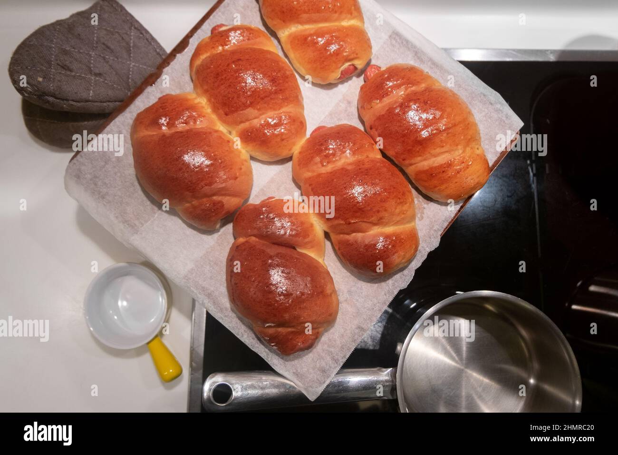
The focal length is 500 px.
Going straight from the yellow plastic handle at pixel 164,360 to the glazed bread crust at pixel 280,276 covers 6 inches.
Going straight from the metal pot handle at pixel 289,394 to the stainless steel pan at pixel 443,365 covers 5 inches.
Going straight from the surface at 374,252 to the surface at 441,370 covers 5 inches.
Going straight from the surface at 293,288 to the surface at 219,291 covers 3 inches.
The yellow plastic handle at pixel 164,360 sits 18 inches from the camera.
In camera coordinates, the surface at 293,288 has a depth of 16 inches.
